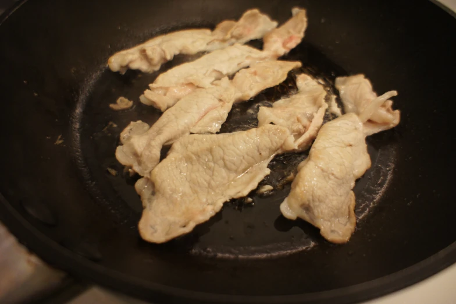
depth to the raw meat slice at (198, 113) ... 22.7 cm.
depth to the point at (324, 10) ... 27.9 cm.
depth to the point at (250, 186) ... 20.5 cm.
depth to the point at (6, 211) ... 16.1 cm.
